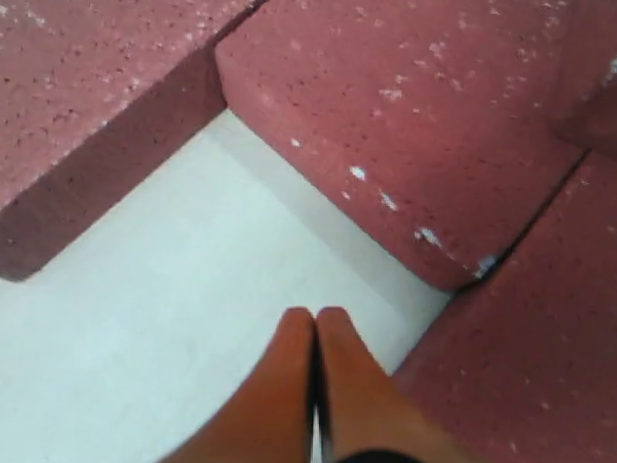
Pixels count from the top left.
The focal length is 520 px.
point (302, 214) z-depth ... 9 in.
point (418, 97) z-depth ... 7 in.
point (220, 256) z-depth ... 8 in.
